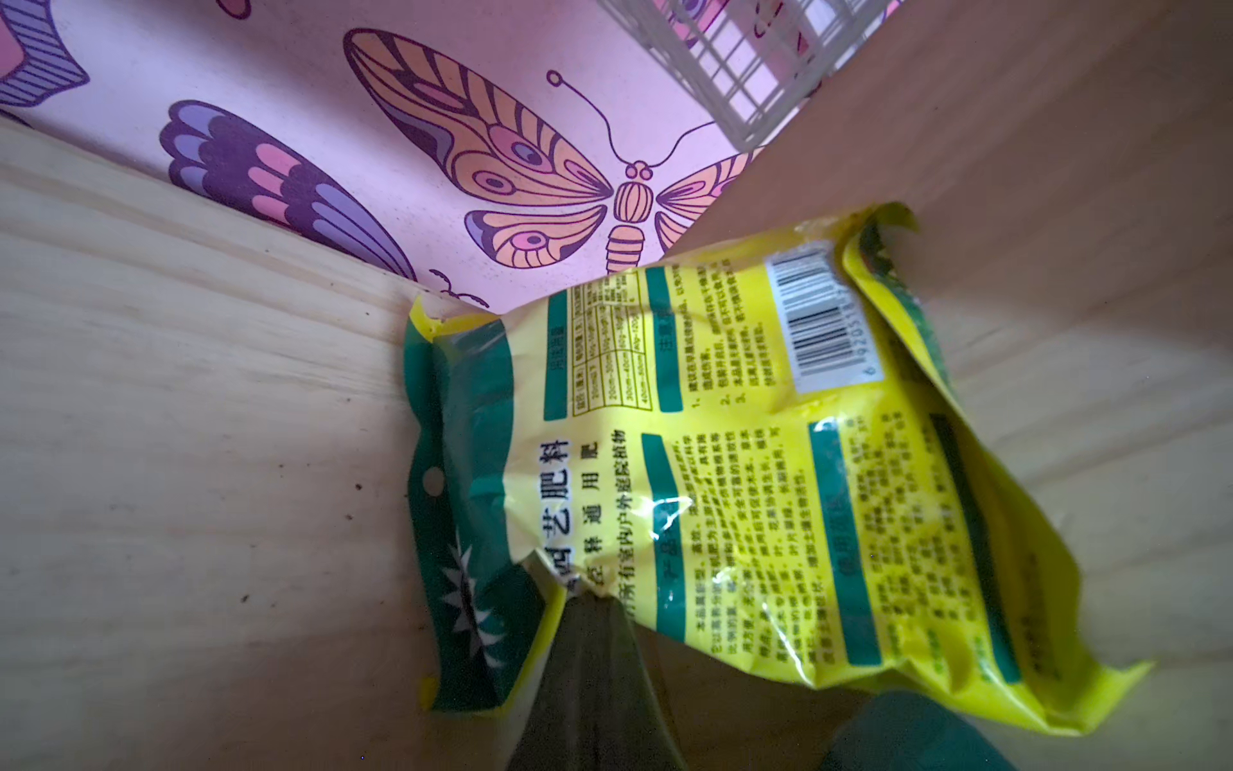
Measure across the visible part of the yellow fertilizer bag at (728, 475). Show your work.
Real size ≈ 13.4 cm
Edges: (409, 484), (1004, 468)
Size in the image = sqrt((1004 - 409)^2 + (484 - 468)^2) = 595 px
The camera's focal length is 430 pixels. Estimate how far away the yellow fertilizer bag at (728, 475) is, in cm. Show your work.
Distance = focal length * real size / size in the image = 430 * 13.4 / 595 = 9.7 cm
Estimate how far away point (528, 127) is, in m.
0.278
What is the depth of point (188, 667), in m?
0.075
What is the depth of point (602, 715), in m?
0.062
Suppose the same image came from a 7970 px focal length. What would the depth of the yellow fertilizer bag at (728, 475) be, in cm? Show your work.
Distance = focal length * real size / size in the image = 7970 * 13.4 / 595 = 179.5 cm
